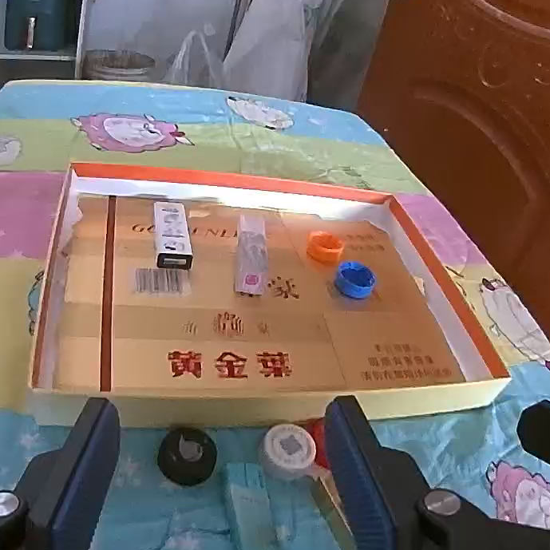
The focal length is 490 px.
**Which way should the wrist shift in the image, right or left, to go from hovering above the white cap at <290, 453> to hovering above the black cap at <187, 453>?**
Left

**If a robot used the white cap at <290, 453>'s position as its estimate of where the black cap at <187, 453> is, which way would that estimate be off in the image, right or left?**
Right

